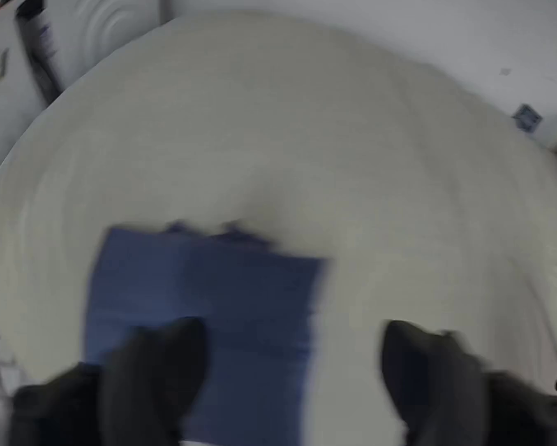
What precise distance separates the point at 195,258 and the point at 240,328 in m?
0.083

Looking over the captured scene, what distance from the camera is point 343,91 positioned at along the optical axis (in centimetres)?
41.1

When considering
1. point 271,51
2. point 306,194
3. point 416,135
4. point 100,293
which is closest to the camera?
point 100,293

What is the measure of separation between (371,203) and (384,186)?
0.136 ft

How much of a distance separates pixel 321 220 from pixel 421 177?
206mm

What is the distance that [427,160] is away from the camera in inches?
14.09

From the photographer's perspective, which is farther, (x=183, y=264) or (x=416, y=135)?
(x=416, y=135)

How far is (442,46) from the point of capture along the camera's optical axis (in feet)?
2.000

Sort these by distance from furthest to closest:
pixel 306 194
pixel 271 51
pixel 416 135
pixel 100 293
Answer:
pixel 271 51
pixel 416 135
pixel 306 194
pixel 100 293

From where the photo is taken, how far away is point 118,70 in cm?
37.2

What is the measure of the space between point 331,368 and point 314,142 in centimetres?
29.3

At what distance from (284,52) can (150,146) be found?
1.311 feet

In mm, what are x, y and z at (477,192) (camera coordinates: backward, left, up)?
(-349, -395, 62)

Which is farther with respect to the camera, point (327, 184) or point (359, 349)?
point (327, 184)

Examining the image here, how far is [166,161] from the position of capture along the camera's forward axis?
0.913ft

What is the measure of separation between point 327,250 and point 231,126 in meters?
0.221

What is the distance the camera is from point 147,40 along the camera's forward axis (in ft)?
1.473

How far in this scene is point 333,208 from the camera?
0.918 ft

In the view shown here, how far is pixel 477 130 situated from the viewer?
0.493m

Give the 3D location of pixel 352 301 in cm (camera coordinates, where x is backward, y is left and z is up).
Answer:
(-23.2, -7.8, -8.5)

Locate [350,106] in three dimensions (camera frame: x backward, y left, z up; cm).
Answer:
(-38.9, -13.3, 22.0)

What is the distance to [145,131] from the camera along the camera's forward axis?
0.298 meters

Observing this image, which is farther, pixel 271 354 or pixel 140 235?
pixel 140 235
